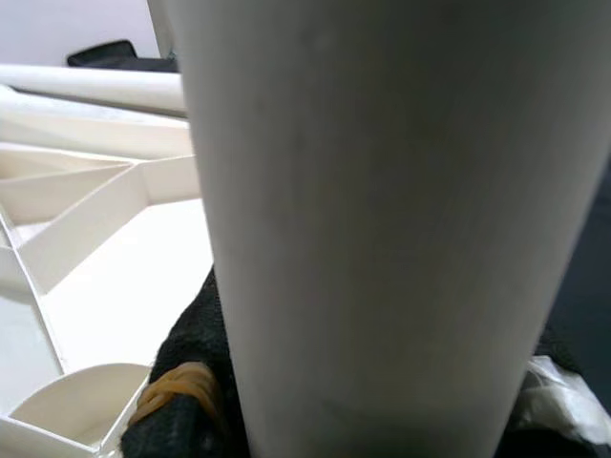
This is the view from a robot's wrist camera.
Operator: What's the z-distance of the spot at <452, 33> from the camera?
Options: 8 centimeters | 4 centimeters | 36 centimeters | 17 centimeters
Robot: 4 centimeters
Operator: camera to the spot at <360, 110> distance pls
Use cm. A rough figure will do.
Robot: 4 centimeters
Operator: Distance from the spot at <517, 175> to the spot at <211, 357>?
Options: 2 centimeters | 3 centimeters | 10 centimeters | 5 centimeters
Robot: 5 centimeters
